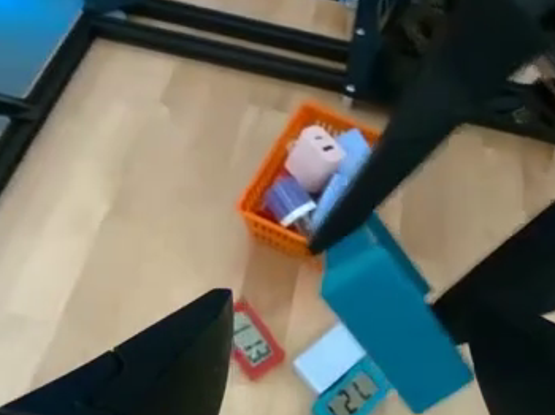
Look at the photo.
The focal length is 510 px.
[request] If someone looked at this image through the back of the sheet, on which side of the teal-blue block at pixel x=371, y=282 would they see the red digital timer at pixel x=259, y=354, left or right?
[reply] Right.
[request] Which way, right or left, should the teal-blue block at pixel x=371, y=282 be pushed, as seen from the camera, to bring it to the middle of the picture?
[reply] Left.
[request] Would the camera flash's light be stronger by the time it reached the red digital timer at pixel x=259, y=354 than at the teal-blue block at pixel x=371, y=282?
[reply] No.
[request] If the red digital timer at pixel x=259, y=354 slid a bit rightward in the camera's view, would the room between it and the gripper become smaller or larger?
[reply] Smaller.
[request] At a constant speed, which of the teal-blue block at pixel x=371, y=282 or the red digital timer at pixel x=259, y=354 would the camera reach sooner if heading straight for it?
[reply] The teal-blue block.
